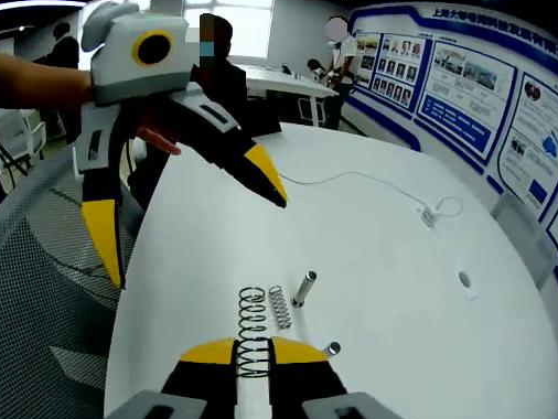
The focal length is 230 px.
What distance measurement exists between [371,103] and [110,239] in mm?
4017

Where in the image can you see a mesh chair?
(32, 289)

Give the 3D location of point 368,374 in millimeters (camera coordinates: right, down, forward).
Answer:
(110, 184, 203)

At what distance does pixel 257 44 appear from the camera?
3655mm

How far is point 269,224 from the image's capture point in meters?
0.37

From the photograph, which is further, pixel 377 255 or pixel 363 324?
pixel 377 255

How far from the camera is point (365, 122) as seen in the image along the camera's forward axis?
11.719 feet

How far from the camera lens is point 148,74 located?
0.12m

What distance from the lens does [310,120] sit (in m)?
2.45

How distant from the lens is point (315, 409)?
4.6 centimetres

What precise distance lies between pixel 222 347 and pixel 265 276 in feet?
0.66

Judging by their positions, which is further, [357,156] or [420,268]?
[357,156]

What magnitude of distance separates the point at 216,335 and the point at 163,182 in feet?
1.03

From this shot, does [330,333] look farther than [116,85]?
Yes

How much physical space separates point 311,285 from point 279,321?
5.8cm

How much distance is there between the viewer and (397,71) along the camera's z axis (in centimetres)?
254.0

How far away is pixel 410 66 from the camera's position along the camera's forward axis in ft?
7.41

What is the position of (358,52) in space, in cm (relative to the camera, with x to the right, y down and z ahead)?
(152.3, -288.7, 337.0)
